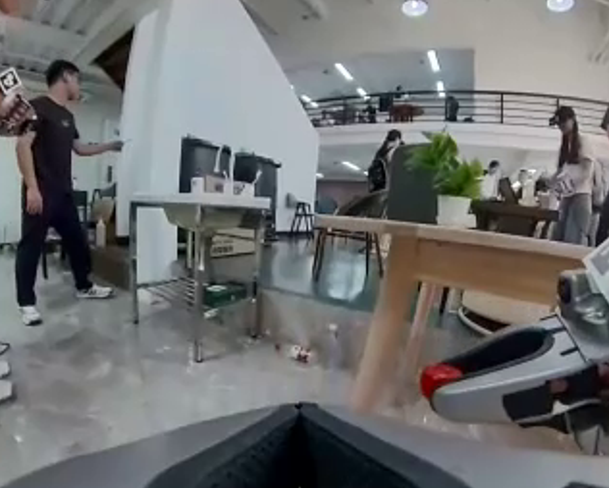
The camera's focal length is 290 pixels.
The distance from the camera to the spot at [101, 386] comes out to 0.94 meters.
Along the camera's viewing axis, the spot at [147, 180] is 1.86 meters out.
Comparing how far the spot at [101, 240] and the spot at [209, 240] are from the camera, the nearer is the spot at [209, 240].
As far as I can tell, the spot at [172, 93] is 1.87 meters from the camera.
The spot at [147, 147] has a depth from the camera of 1.86 meters.
